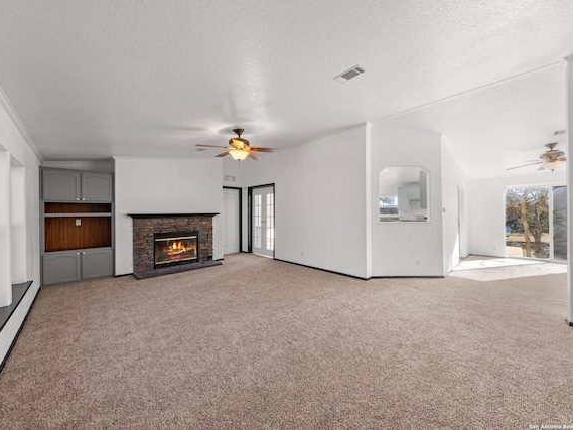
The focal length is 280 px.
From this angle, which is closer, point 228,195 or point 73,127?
point 73,127

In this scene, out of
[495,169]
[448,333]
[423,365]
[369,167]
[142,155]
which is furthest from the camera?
[495,169]

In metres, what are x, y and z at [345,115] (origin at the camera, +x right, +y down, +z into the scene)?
(0.91, -1.52, 4.26)

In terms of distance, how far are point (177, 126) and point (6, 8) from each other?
258 cm

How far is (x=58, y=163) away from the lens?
634 centimetres

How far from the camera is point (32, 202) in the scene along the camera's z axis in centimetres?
453

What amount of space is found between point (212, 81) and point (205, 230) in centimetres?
449

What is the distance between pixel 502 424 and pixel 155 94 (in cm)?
411

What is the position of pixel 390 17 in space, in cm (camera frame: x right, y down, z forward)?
(77, -146, 206)

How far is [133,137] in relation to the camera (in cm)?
489

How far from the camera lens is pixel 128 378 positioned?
7.07ft

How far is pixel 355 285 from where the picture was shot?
180 inches

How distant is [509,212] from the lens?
327 inches

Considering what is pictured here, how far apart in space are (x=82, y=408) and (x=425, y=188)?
5.35 m

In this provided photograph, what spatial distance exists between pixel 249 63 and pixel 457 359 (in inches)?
125

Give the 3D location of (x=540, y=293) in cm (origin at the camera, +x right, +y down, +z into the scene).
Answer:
(383, 119, 414)

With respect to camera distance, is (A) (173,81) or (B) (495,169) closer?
(A) (173,81)

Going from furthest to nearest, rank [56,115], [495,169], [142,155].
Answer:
1. [495,169]
2. [142,155]
3. [56,115]

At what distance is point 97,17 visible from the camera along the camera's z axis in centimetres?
197

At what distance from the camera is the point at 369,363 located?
2.26 m

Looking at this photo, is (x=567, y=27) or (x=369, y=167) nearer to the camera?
(x=567, y=27)

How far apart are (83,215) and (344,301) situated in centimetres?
542

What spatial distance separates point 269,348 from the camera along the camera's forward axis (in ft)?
8.31
